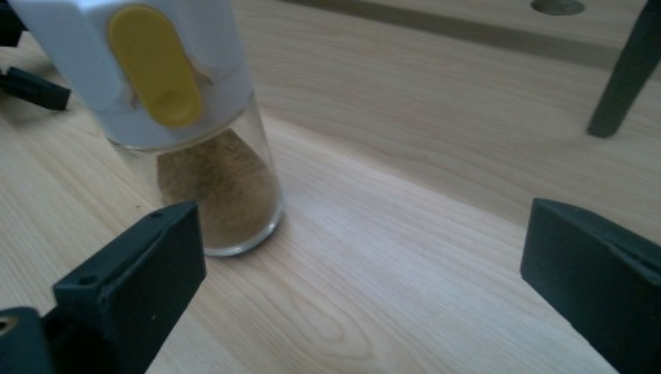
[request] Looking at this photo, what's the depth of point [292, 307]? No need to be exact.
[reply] 18 cm
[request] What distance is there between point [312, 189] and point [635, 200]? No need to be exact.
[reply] 19 cm
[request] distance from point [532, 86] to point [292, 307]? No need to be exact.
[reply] 26 cm
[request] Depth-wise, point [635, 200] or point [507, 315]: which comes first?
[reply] point [507, 315]
